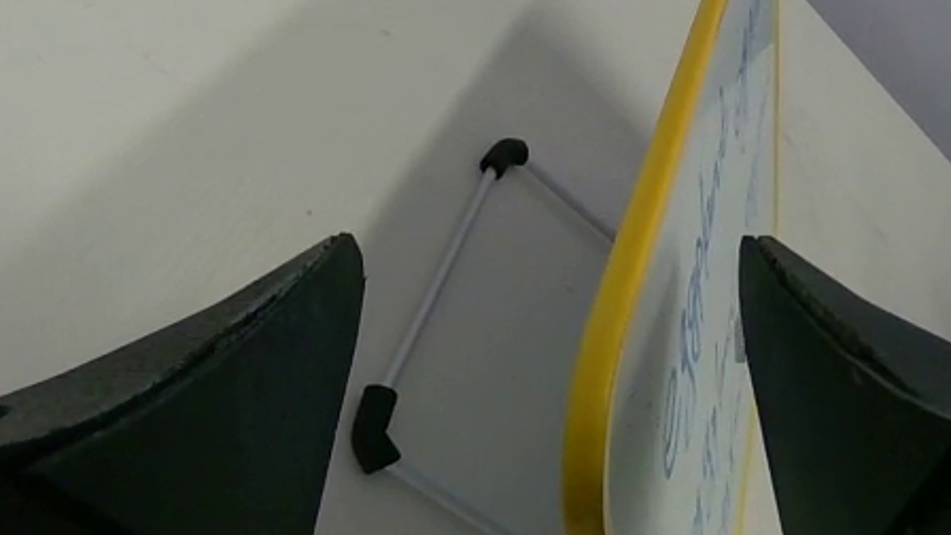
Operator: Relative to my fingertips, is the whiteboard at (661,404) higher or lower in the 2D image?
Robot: In the 2D image, the whiteboard at (661,404) appears lower than the fingertips.
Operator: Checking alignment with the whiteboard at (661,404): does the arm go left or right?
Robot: I'm going with right.
